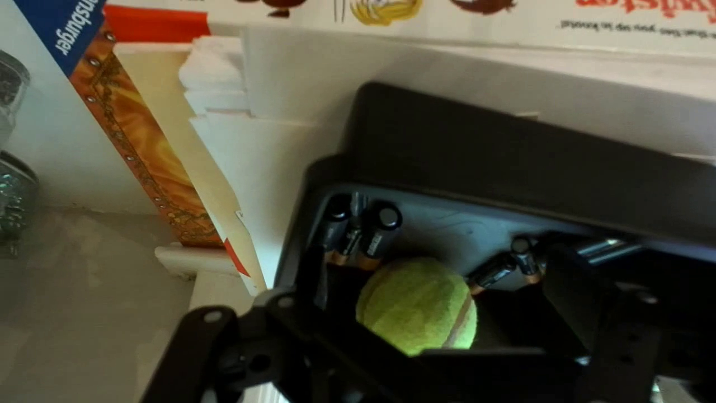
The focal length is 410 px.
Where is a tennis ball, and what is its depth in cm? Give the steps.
Position in the image: (417, 305)
Edges: (373, 274), (473, 341)
Size in the image = √((473 − 373)² + (341 − 274)²) = 120 px
True size ≈ 6.0 cm
Distance from the camera = focal length × true size ÷ size in the image = 410 × 6.0 ÷ 120 = 20.5 cm
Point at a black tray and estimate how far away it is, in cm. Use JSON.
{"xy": [491, 151], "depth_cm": 12.1}
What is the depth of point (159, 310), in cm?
39.5
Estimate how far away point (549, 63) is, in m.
0.130
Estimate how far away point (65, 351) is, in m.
0.371
